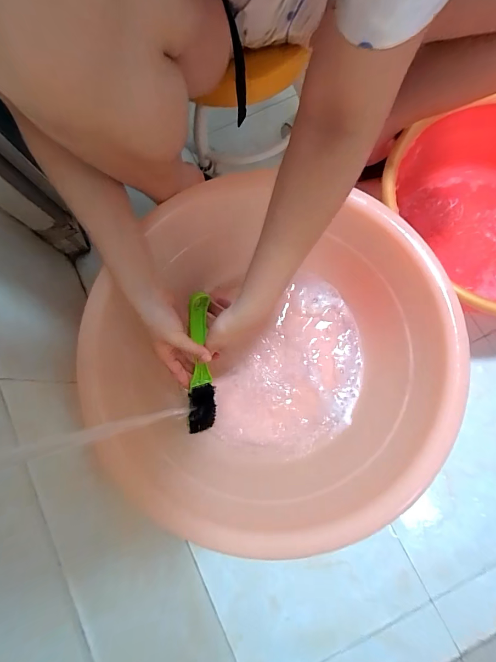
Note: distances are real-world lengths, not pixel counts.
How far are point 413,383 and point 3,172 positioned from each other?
60.6cm

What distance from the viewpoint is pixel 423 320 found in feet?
1.390

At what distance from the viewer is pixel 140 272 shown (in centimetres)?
39.3

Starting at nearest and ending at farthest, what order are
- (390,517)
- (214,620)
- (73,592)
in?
1. (73,592)
2. (390,517)
3. (214,620)

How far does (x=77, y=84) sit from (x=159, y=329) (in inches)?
10.28

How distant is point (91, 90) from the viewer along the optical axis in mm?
188

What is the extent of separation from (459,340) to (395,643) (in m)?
0.464

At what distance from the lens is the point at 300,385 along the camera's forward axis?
0.551 meters

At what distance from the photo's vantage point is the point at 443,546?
0.502 meters

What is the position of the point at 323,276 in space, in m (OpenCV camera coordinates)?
(0.135, -0.097, 0.579)

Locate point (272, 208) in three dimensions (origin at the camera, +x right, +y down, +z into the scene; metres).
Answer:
(0.025, -0.123, 0.326)

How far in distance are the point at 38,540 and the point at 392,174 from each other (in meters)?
0.599

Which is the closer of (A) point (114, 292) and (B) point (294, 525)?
(B) point (294, 525)

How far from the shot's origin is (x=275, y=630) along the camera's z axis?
475 mm

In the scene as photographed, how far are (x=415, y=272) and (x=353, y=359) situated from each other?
7.37 inches

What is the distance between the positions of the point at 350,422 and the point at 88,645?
0.410 metres

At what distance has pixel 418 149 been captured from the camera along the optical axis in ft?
1.858

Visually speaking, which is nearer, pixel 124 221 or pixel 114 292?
pixel 124 221

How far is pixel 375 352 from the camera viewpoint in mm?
513

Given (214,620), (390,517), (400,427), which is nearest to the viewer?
(390,517)

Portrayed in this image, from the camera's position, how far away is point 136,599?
33.8cm

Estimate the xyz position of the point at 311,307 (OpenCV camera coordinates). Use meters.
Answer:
(0.112, -0.041, 0.571)

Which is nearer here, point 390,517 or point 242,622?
point 390,517
